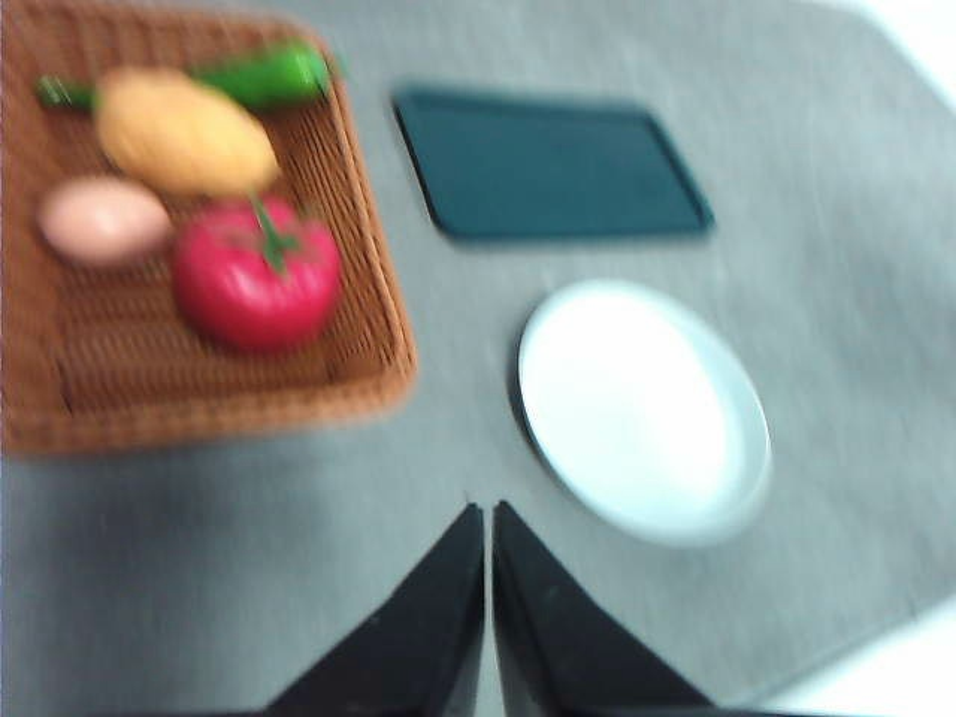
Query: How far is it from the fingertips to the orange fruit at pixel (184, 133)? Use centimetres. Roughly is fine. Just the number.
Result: 33
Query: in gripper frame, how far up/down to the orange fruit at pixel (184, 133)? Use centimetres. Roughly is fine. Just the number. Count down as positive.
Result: -6
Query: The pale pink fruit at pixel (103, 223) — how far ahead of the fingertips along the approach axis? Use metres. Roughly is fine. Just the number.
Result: 0.24
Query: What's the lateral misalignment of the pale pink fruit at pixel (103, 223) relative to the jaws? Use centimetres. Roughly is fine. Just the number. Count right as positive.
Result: -20
